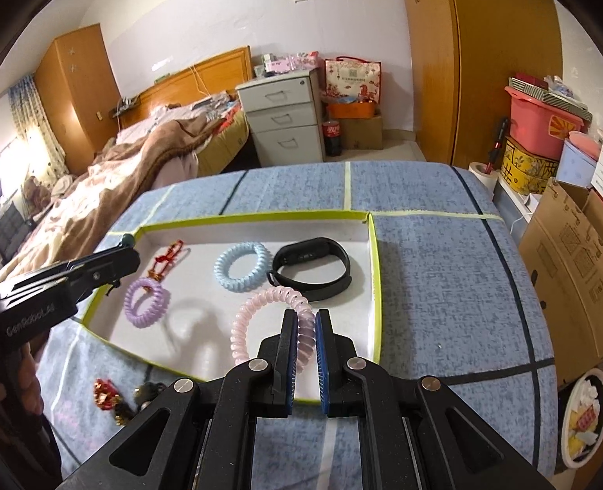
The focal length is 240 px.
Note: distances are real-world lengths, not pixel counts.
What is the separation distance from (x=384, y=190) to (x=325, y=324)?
21.1cm

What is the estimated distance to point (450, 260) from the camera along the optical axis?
7.15 inches

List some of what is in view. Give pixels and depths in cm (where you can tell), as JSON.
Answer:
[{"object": "green-rimmed tray", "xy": [374, 276], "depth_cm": 15.6}, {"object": "pink coil bracelet", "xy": [266, 307]}]

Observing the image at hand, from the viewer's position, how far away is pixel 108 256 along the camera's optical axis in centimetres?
12.0

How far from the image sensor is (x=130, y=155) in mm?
1086

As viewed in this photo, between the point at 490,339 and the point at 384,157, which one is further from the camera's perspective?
the point at 384,157

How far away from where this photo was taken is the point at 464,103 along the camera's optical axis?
61.8cm

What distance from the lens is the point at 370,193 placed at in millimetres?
264

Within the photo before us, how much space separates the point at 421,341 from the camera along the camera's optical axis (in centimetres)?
14.1

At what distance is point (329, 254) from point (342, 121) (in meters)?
1.373

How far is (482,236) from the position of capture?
0.191 meters

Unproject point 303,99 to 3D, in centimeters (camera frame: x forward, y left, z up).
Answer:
(106.7, -1.0, 73.7)

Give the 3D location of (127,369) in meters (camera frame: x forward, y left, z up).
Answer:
(0.156, 0.162, -0.112)

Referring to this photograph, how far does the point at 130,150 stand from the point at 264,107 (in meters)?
0.850

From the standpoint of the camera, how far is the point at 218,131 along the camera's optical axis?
41.63 inches

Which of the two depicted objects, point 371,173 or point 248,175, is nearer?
point 371,173

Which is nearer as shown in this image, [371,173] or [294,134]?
[371,173]

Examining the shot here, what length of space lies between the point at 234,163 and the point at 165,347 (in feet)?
4.503
